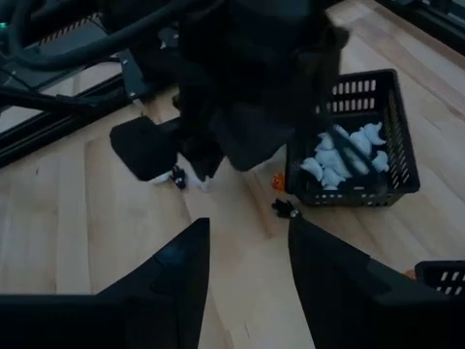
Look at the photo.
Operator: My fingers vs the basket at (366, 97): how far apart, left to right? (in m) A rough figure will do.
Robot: Right: 0.16 m
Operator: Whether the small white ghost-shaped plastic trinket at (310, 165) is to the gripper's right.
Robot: Yep
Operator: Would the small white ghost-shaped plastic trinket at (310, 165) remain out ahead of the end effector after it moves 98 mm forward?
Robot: Yep
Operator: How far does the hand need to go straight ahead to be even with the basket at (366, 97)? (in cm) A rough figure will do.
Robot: 28 cm
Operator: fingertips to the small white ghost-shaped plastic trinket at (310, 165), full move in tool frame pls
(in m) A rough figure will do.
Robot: Right: 0.09 m; down: 0.06 m; forward: 0.24 m
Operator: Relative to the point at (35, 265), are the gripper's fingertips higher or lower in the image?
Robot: Higher
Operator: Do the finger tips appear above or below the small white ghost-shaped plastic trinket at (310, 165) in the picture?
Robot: Below
